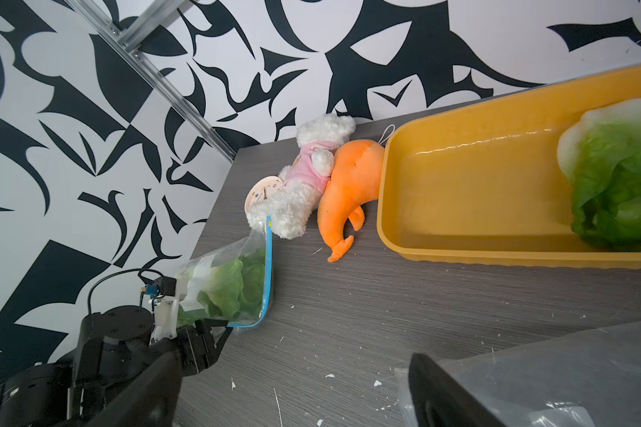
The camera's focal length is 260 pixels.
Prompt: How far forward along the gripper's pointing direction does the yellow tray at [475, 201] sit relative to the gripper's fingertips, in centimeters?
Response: 31.8 cm

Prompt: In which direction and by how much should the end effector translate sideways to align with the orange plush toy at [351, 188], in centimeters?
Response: right 8.7 cm

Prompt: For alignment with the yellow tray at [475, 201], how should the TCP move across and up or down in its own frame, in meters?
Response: right 0.277 m / down 0.070 m

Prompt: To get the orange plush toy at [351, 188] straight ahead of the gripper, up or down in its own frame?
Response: down

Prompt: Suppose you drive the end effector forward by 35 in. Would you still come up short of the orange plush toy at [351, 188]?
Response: no

